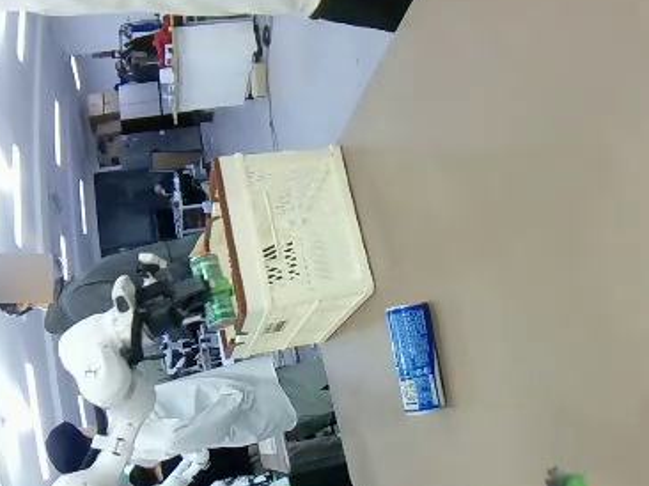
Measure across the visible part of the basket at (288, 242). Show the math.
Actual size ≈ 21.2 cm
Edges: (223, 259), (360, 234)
Size in pixels = √((360 - 223)² + (259 - 234)²) = 139 px
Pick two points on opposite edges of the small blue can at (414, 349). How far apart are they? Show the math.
Actual size ≈ 13.4 cm
Edges: (407, 305), (425, 412)
Size in pixels = √((425 - 407)² + (412 - 305)²) = 109 px
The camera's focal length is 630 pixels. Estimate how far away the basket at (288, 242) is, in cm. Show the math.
Depth = focal length × actual size / size in pixels = 630 × 21.2 / 139 = 96.1 cm
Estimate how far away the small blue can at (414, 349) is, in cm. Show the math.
Depth = focal length × actual size / size in pixels = 630 × 13.4 / 109 = 77.4 cm
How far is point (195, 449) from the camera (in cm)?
199.2
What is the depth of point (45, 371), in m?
5.235
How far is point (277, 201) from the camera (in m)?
0.931
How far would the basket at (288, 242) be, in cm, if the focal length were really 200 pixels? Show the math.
Depth = focal length × actual size / size in pixels = 200 × 21.2 / 139 = 30.5 cm
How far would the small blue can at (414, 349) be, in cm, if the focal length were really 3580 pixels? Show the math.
Depth = focal length × actual size / size in pixels = 3580 × 13.4 / 109 = 440.1 cm
